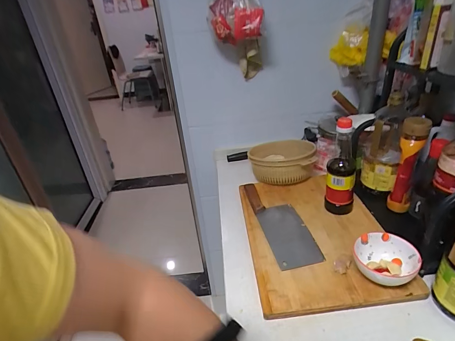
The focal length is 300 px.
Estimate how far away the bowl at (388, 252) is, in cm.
58.4
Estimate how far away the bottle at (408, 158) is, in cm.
69.1
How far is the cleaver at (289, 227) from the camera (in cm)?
75.6
